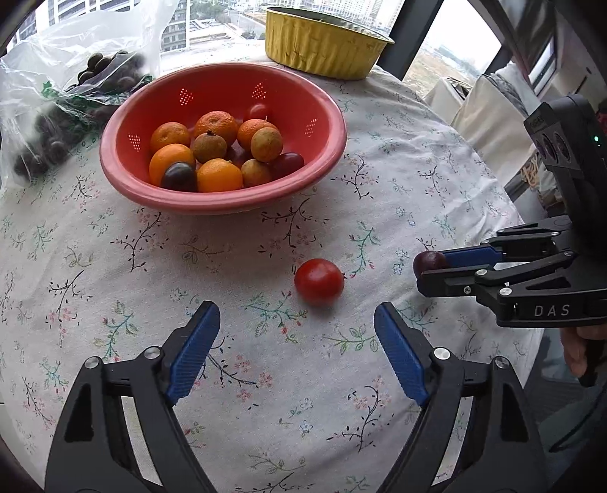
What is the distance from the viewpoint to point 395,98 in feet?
1.117

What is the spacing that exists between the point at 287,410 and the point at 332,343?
0.056 m

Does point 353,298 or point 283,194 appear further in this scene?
point 353,298

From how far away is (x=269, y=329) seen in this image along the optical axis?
0.146 m

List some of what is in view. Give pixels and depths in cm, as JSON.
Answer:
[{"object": "tomato", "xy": [319, 281], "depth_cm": 14.3}]

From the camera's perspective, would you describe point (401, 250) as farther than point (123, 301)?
Yes

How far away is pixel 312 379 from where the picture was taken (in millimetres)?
136

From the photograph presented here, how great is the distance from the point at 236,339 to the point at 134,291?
0.081 m

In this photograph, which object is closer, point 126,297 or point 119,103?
point 126,297

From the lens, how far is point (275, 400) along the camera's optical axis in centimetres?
12.5

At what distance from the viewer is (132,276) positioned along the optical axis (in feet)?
0.454

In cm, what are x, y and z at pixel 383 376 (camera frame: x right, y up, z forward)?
(6.4, -9.8, 14.3)

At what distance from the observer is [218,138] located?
0.525 feet

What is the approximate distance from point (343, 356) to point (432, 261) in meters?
0.091

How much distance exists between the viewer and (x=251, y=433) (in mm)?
110

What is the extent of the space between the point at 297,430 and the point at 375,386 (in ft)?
0.207

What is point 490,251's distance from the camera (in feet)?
0.420

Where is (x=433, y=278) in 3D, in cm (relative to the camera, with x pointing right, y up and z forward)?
(9.1, -2.4, 13.6)
